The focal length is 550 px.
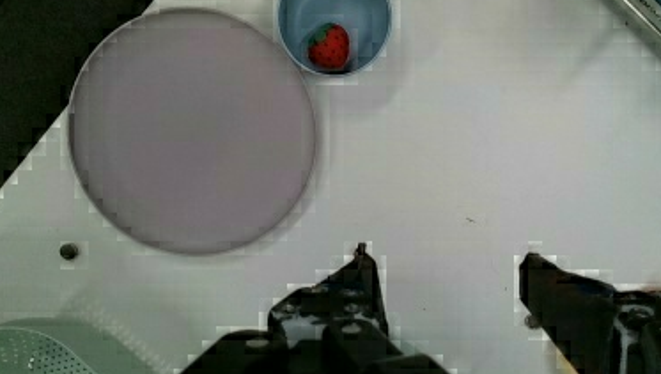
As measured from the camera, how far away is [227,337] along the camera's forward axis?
0.109 metres

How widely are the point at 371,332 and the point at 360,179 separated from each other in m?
0.446

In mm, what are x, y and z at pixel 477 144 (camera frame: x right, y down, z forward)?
(151, -44, 556)

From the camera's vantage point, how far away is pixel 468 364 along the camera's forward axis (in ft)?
1.807

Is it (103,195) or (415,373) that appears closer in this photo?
(415,373)

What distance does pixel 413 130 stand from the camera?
555 millimetres

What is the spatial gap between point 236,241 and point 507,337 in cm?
28.8

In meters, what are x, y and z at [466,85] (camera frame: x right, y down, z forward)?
(0.140, -0.104, 0.556)

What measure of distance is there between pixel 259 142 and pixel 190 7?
0.140 m

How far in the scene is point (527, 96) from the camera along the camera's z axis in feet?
1.828

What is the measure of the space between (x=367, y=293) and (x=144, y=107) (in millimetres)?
454

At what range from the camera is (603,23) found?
55.6 centimetres

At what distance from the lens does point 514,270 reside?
0.553 meters

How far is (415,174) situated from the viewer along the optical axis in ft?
1.819

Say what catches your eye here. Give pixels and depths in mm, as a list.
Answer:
- round pale-purple plate (192, 132): 541 mm
- red strawberry (332, 50): 525 mm

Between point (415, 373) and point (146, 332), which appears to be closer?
point (415, 373)

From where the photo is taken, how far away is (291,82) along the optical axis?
1.760 feet
